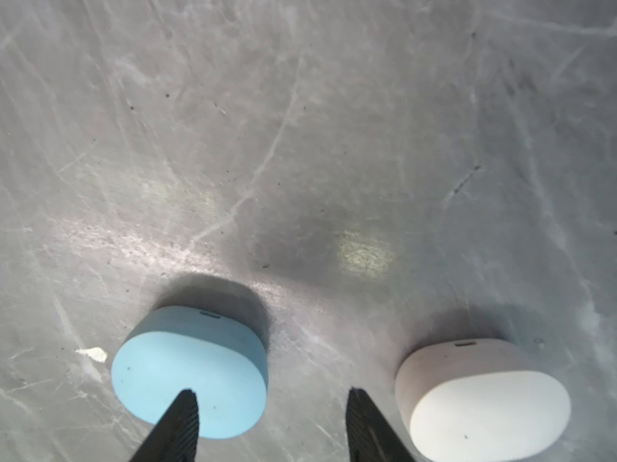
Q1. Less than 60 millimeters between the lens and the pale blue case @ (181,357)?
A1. No.

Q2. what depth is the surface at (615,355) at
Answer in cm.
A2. The depth is 15.8 centimeters.

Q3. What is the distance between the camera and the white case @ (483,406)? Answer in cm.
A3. Its depth is about 12.8 centimeters.

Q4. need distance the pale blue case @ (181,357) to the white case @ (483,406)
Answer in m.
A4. Roughly 0.113 meters.

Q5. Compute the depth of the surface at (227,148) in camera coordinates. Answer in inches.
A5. Around 4.6 inches.

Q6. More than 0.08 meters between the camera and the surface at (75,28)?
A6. Yes.

